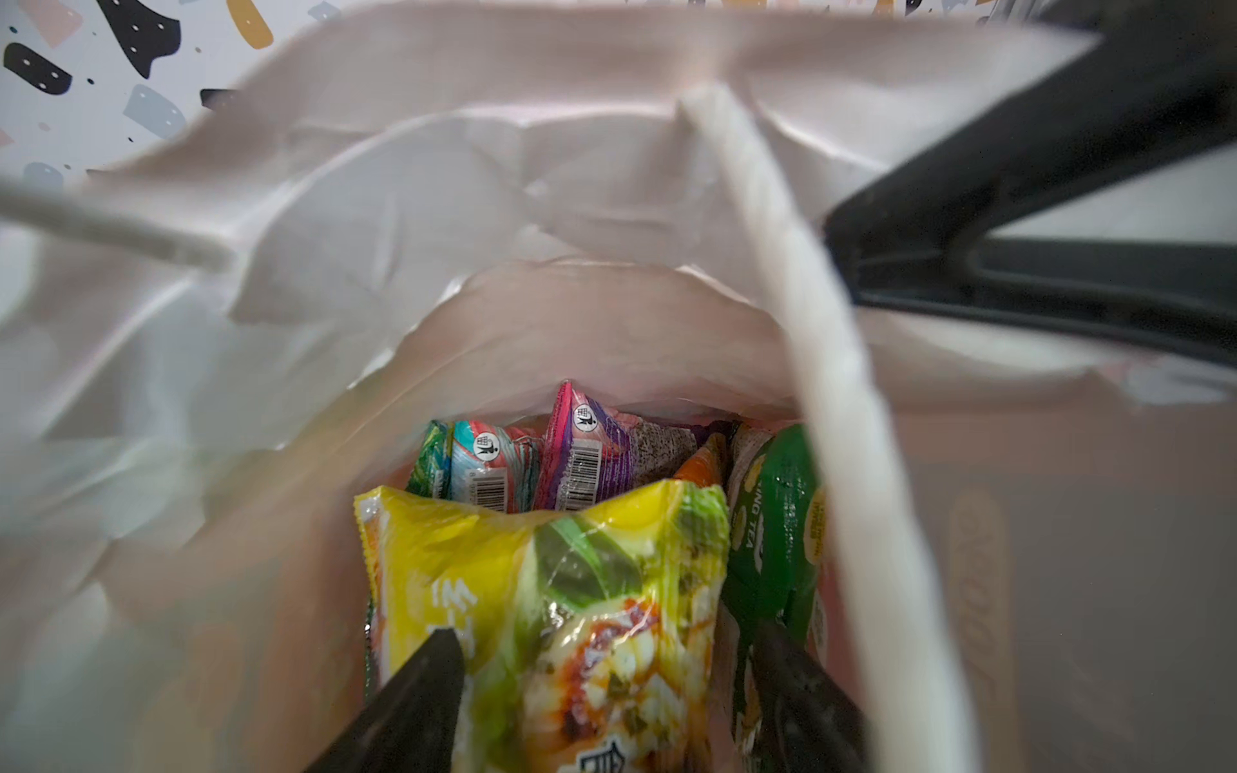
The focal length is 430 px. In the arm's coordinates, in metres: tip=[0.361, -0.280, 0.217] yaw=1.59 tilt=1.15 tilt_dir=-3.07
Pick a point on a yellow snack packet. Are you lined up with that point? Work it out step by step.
Yellow snack packet: at (536, 587)
Spot straight below the gripper: (611, 647)
Offset right in the image ≈ -0.012 m
Offset up in the image ≈ 0.005 m
Image right, in the arm's axes = (cos(yaw), sin(yaw)) = (cos(1.59), sin(1.59)) = (-0.019, 1.000)
Image up, in the arm's axes = (-sin(yaw), cos(yaw)) = (-1.000, -0.019)
Move = offset right × image right + offset up × image up = -0.012 × (-0.019, 1.000) + 0.005 × (-1.000, -0.019) = (-0.005, -0.012) m
Target = tip + move = (0.361, -0.280) + (-0.005, -0.012) = (0.356, -0.292) m
Length of the move = √((-0.005)² + (-0.012)²) = 0.013 m
Lined up (within 0.02 m)? 0.013 < 0.02, so yes
